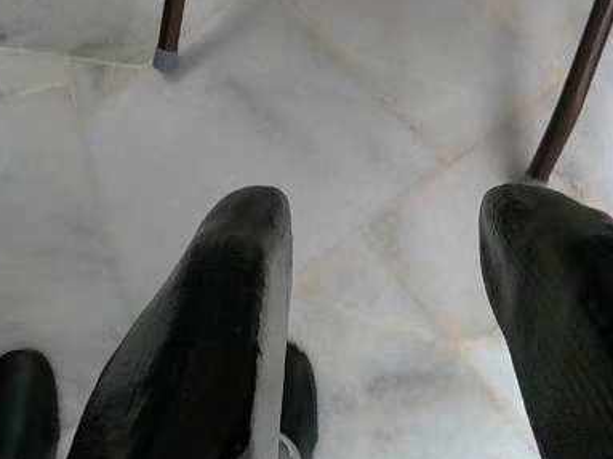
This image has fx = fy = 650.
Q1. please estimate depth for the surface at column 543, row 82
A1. About 68.6 cm.

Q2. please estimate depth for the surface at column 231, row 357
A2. About 6.2 cm.

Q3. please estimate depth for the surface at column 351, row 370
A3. About 68.5 cm.

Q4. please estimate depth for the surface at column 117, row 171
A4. About 72.4 cm.

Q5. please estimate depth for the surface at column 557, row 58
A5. About 68.7 cm.

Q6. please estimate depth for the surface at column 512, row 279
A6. About 8.9 cm.

